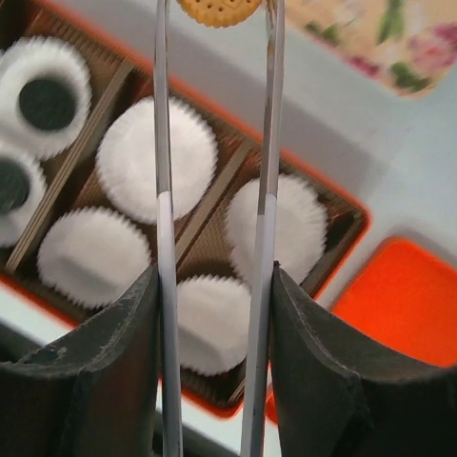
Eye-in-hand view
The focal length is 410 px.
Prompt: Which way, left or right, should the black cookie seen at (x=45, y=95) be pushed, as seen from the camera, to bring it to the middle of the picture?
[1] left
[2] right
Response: 2

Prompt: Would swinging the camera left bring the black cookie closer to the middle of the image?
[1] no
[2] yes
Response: 2

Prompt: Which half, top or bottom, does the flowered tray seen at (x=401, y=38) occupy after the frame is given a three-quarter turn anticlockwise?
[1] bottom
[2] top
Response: 1

